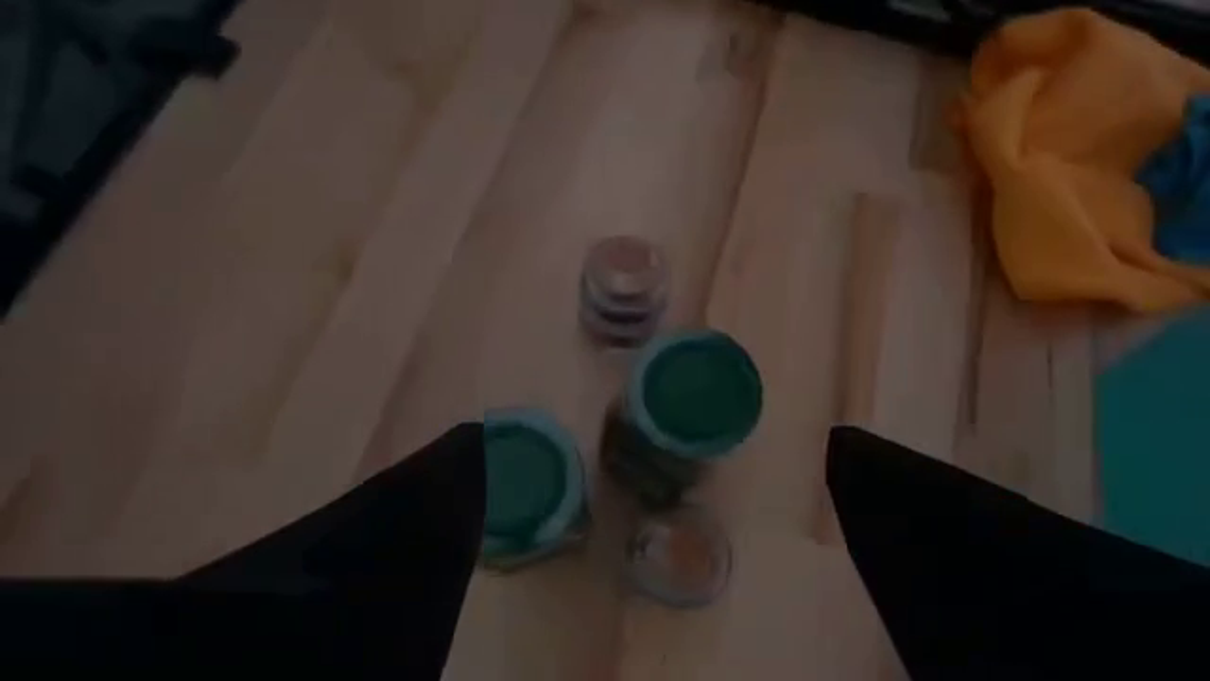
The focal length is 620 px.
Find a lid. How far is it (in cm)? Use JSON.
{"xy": [694, 379], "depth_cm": 19.8}
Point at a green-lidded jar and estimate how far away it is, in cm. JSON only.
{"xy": [535, 523], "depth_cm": 17.9}
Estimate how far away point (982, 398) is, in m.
0.31
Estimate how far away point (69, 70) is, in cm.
35.6
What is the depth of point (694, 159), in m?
0.36
